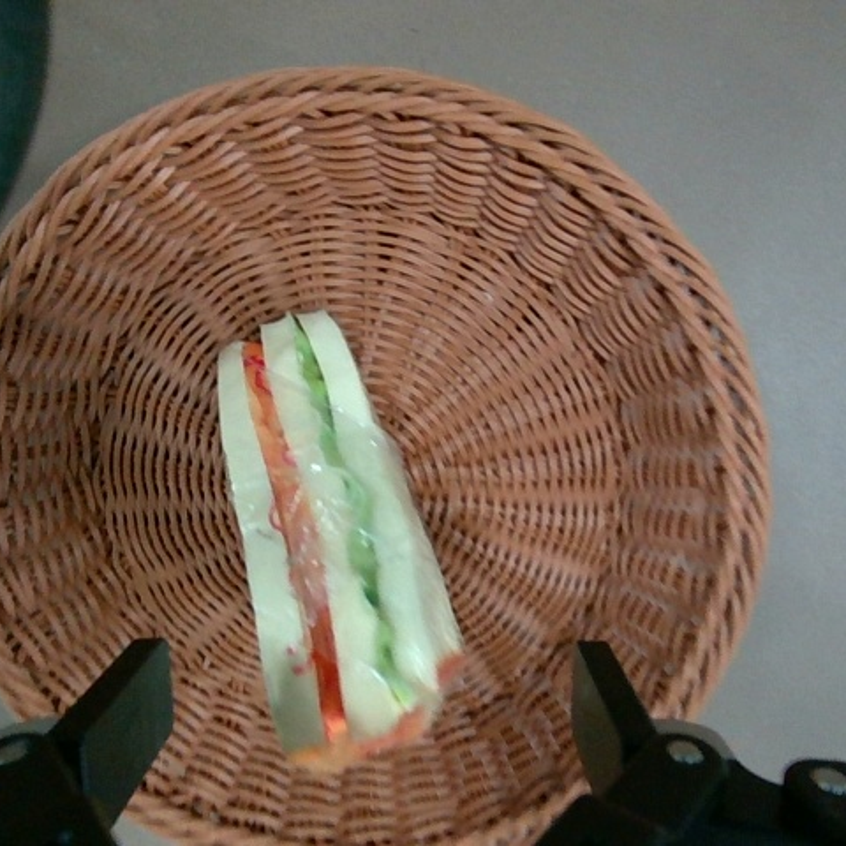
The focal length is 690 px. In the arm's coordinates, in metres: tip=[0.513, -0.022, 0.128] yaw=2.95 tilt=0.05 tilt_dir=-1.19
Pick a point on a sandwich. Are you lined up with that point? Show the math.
Sandwich: at (332, 538)
Where the gripper would land: (383, 620)
Gap right in the picture ≈ -0.016 m
Gap up in the picture ≈ 0.017 m
Picture right, in the arm's axes = (cos(yaw), sin(yaw)) = (cos(2.95), sin(2.95)) = (-0.982, 0.190)
Picture up, in the arm's axes = (-sin(yaw), cos(yaw)) = (-0.190, -0.982)
Move = gap right * picture right + gap up * picture up = -0.016 * (-0.982, 0.190) + 0.017 * (-0.190, -0.982) = (0.012, -0.020) m
New position = tip + move = (0.513, -0.022) + (0.012, -0.020) = (0.525, -0.042) m
Length of the move = sqrt(0.012^2 + (-0.020)^2) = 0.023 m
Lined up (within 0.02 m)? 0.023 >= 0.02, so no
